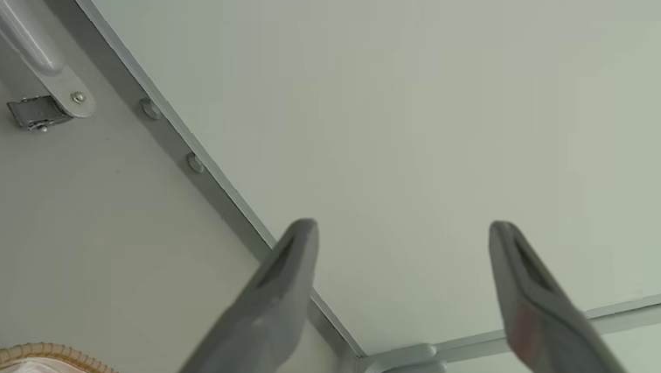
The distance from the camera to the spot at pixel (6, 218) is 0.509 m.
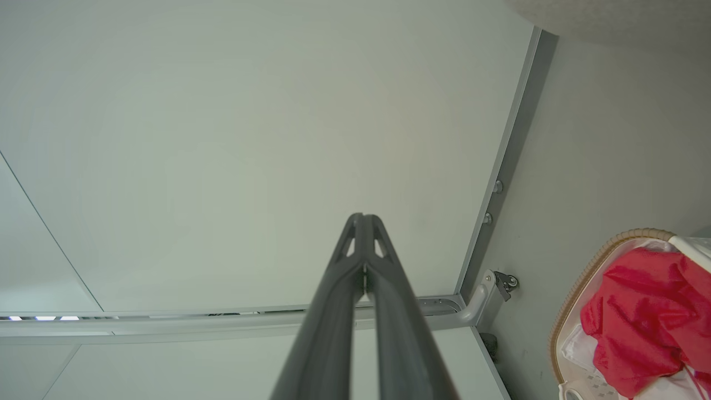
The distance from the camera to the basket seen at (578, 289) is 0.378 m.
